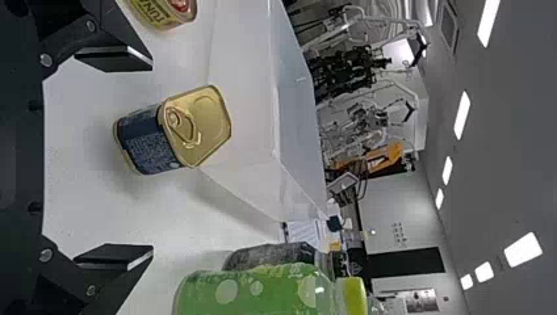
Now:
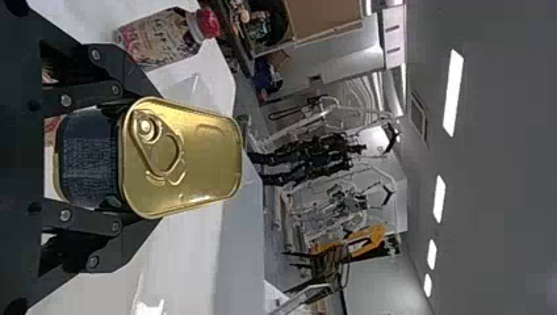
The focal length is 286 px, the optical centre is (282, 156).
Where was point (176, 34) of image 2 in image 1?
out of view
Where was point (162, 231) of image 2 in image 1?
[241, 113]
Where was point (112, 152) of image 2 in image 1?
moved
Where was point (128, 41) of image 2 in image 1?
out of view
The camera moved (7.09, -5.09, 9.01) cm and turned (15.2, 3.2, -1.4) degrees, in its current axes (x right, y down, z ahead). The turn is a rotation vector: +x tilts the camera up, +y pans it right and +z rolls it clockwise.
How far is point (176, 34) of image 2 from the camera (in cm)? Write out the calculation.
Same point in image 1: out of view, so can't triangulate
Estimated depth ≈ 37.3 cm
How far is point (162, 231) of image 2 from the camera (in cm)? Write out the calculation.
Same point in image 1: (241, 113)
Lens distortion: small
Without the rotation = (241, 113) rotated by (-15.2, -3.2, 1.4) degrees = (225, 188)
Parallax in x = 225 - 162 = 63 px
Pixels from centre = 225 - 282 = -57 px
Depth = (focal length × move right - pixels from centre × move ahead) / parallax = (286 × 7.09 - (-57) × 9.01) / 63 = (2027.74 - (-513.57)) / 63 = 2541.31 / 63 = 40.3 cm
